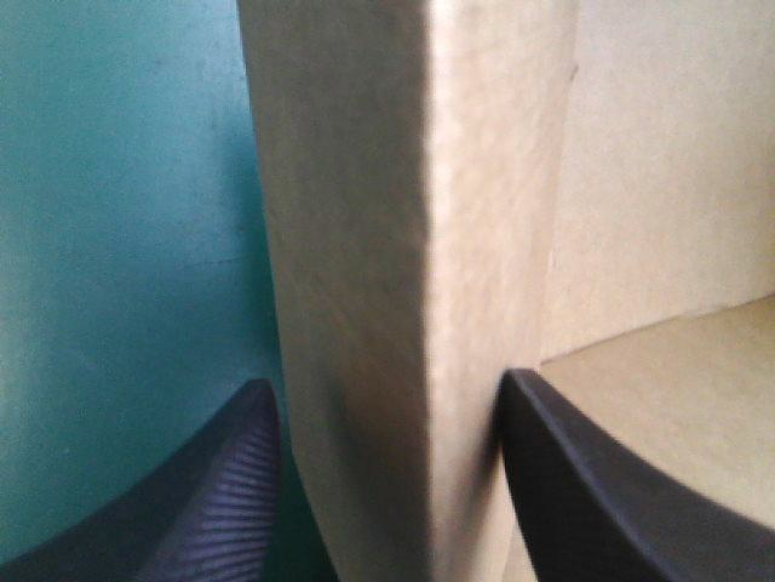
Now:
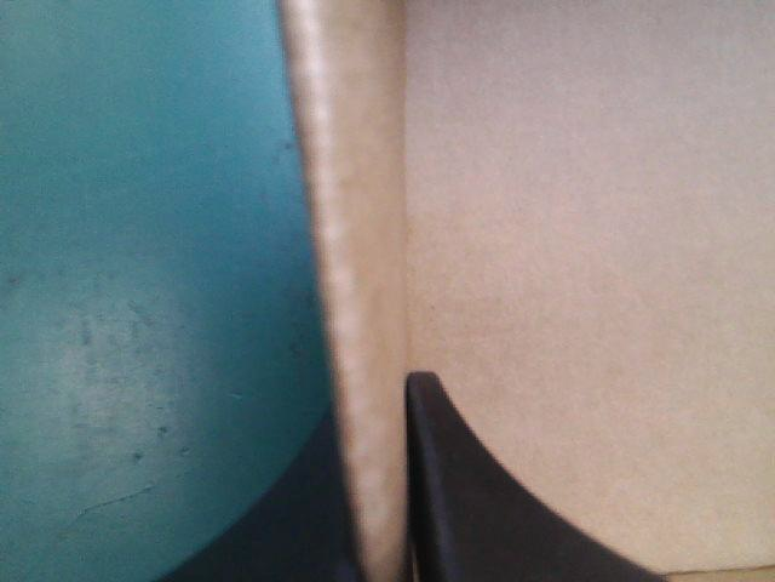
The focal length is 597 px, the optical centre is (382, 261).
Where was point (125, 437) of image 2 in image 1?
[222, 213]
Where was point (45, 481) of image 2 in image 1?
[148, 237]
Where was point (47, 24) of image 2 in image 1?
out of view
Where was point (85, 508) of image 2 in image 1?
[178, 265]
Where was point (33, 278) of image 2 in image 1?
[173, 68]
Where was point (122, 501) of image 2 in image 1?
[211, 264]
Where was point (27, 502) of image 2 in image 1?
[128, 252]
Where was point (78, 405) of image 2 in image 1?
[188, 179]
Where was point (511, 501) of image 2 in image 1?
on the gripper
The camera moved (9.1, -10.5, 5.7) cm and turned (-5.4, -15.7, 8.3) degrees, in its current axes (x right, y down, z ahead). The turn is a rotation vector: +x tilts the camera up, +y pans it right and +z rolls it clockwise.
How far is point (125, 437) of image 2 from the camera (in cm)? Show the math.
Same point in image 1: (222, 213)
Lens distortion: small
Without the rotation = (222, 213) rotated by (5.4, 15.7, -8.3) degrees = (379, 170)
Parallax in y = 170 - 437 = -267 px
Pixels from centre = 170 - 261 = -91 px
Depth = (focal length * move down - pixels from centre * move ahead) / parallax = (597 * (-10.5) - (-91) * 5.7) / (-267) = (-6268.5 - (-518.7)) / (-267) = -5749.8 / (-267) = 21.5 cm
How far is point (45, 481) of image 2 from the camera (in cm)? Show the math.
Same point in image 1: (148, 237)
Lens distortion: small
Without the rotation = (148, 237) rotated by (5.4, 15.7, -8.3) degrees = (316, 204)
Parallax in y = 204 - 481 = -277 px
Pixels from centre = 204 - 261 = -57 px
Depth = (focal length * move down - pixels from centre * move ahead) / parallax = (597 * (-10.5) - (-57) * 5.7) / (-277) = (-6268.5 - (-324.9)) / (-277) = -5943.6 / (-277) = 21.5 cm
